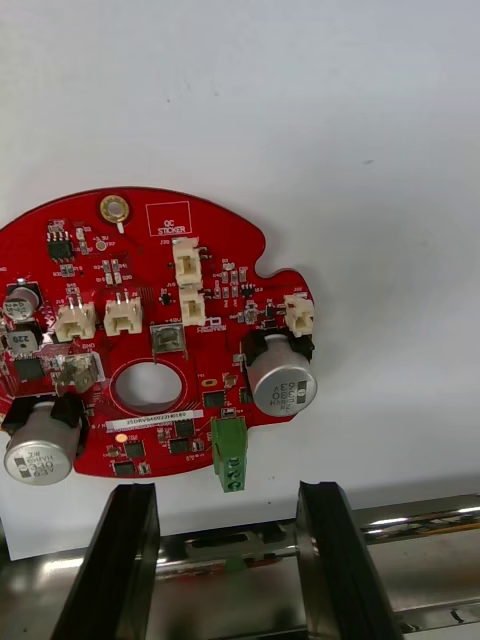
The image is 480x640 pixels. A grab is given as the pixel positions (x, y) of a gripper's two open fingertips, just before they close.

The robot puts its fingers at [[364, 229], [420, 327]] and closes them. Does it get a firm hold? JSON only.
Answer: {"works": false, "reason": "misses"}

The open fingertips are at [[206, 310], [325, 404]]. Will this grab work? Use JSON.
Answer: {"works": true}

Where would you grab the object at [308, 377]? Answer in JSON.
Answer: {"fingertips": [[237, 305], [328, 386]]}

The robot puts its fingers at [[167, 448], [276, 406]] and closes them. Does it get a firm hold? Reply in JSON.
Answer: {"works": false, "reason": "blocked"}

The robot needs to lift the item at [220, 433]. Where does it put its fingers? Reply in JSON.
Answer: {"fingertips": [[177, 447], [279, 445]]}

